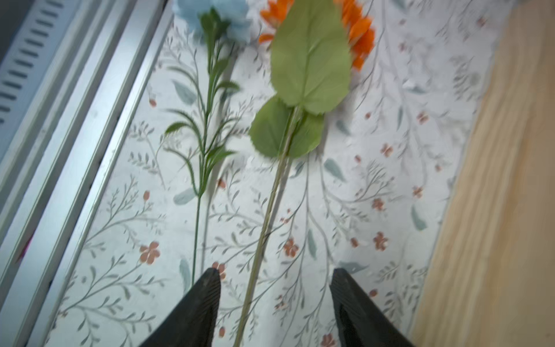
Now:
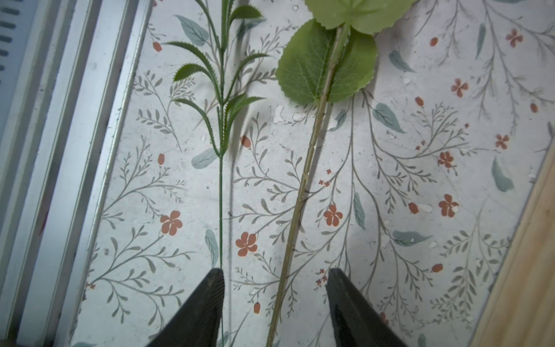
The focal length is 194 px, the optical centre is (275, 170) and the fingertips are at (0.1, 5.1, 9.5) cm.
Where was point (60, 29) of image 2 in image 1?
[69, 82]
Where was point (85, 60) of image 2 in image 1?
[87, 108]
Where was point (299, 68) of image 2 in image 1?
[267, 130]
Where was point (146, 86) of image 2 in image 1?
[139, 133]
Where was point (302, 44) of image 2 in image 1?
[270, 112]
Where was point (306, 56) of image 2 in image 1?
[272, 121]
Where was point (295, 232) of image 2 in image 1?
[259, 262]
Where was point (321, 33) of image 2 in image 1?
[284, 106]
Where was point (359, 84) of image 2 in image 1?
[310, 146]
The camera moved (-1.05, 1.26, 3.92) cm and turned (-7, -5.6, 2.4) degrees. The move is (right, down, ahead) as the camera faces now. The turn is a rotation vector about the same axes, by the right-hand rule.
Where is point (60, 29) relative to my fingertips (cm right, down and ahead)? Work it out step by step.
Match in image 1: (69, 82)
Lens distortion: small
Corrected for the turn = (69, 82) rotated by (7, 5.6, -2.4) degrees = (92, 70)
Shift in y = 70 - 29 = 41 px
Pixels from centre = 70 - 170 = -100 px
Depth = (focal length * move down - pixels from centre * move ahead) / shift = (194 * 1.26 - (-100) * 3.92) / 41 = (244.44 - (-392)) / 41 = 636.44 / 41 = 15.5 cm
Right of the camera: about -17.3 cm
Down from the camera: about -10.5 cm
From the fingertips = (right, down, depth) - fingertips = (-17.3, -10.5, 15.5) - (0.1, 5.1, 9.5) = (-17.4, -15.6, 6.0) cm
If I closed now, would that point be between the fingertips? no
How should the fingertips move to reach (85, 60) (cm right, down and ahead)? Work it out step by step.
Match in image 1: (87, 108)
Lens distortion: small
Corrected for the turn = (87, 108) rotated by (7, 5.6, -2.4) degrees = (111, 95)
Shift in y = 95 - 60 = 35 px
Pixels from centre = 95 - 170 = -75 px
Depth = (focal length * move down - pixels from centre * move ahead) / shift = (194 * 1.26 - (-75) * 3.92) / 35 = (244.44 - (-294)) / 35 = 538.44 / 35 = 15.4 cm
Right of the camera: about -15.2 cm
Down from the camera: about -8.2 cm
From the fingertips = (right, down, depth) - fingertips = (-15.2, -8.2, 15.4) - (0.1, 5.1, 9.5) = (-15.3, -13.3, 5.9) cm
If I closed now, would that point be between the fingertips? no
